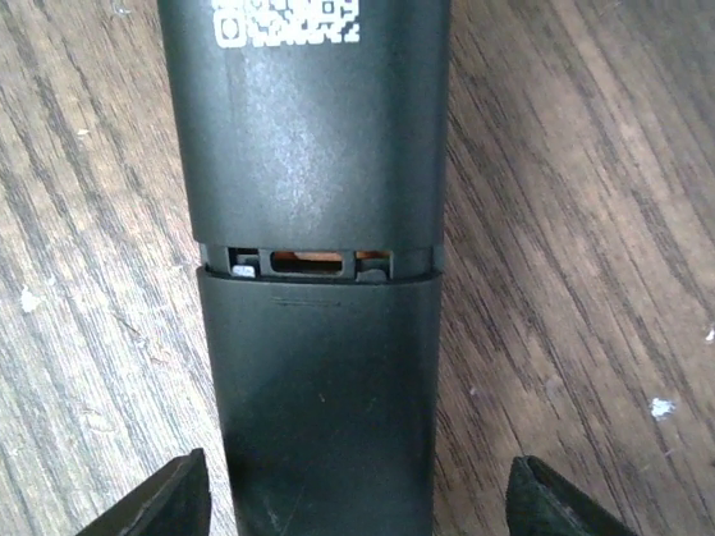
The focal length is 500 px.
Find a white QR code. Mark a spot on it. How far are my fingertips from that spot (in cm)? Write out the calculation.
Where the fingertips would meet: at (378, 487), depth ~ 9.5 cm
White QR code: at (246, 22), depth ~ 6.1 cm
Ahead = object depth - fingertip depth = 6.1 - 9.5 = -3.4 cm
Right of the fingertips ~ -1.7 cm
Down from the fingertips ~ -7.0 cm
Total distance = sqrt(ahead**2 + right**2 + down**2) = sqrt((-3.4)**2 + (-1.7)**2 + (-7.0)**2) = 8.0 cm
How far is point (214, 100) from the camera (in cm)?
6.6
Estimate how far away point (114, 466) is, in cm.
11.5
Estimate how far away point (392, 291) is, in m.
0.073
